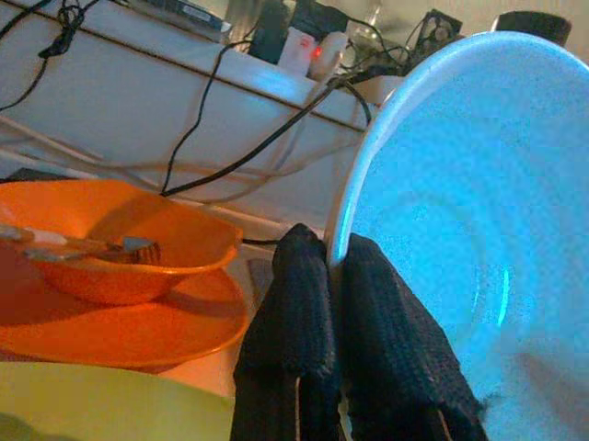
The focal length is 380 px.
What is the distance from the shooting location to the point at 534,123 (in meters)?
0.137

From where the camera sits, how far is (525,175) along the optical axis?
151 mm

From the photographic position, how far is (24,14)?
0.389 m

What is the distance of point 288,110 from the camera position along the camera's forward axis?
1.591 feet

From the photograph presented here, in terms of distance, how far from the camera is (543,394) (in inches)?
5.75

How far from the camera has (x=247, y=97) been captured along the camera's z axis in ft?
1.539

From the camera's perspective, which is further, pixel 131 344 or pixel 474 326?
pixel 131 344

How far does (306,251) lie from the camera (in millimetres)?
77

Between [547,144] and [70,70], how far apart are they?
477mm

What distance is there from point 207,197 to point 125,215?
14.8 cm

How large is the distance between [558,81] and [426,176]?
5.1 cm

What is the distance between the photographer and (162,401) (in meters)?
0.201

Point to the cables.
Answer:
(205,96)

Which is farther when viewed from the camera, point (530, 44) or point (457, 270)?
point (457, 270)

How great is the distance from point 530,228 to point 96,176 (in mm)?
459

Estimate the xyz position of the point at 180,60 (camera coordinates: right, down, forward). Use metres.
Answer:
(-0.136, -0.190, 0.435)

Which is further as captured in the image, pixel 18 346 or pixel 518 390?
pixel 18 346

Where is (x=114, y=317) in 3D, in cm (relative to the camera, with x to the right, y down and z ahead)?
(-13.4, 7.1, 27.4)
